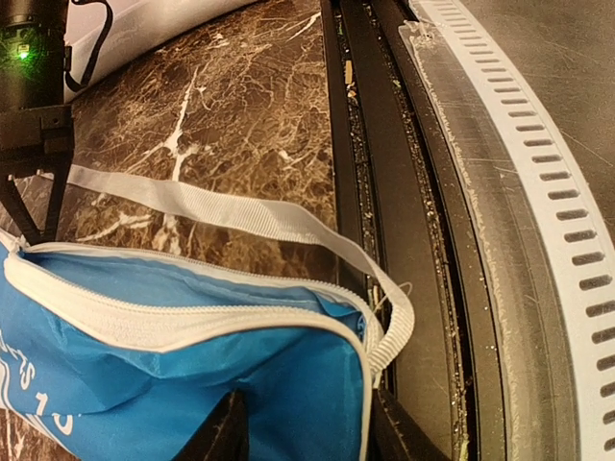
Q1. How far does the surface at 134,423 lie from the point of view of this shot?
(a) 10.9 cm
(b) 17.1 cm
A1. a

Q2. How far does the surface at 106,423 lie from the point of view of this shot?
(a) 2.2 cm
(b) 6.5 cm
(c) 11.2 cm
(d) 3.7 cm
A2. c

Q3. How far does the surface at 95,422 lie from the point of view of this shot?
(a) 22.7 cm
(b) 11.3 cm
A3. b

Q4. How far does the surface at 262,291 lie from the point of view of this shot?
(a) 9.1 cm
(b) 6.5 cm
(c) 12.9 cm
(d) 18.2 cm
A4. c

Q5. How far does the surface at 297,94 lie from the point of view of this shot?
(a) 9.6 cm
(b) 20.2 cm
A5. b

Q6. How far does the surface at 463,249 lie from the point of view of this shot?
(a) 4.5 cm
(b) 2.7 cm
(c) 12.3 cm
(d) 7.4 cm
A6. c

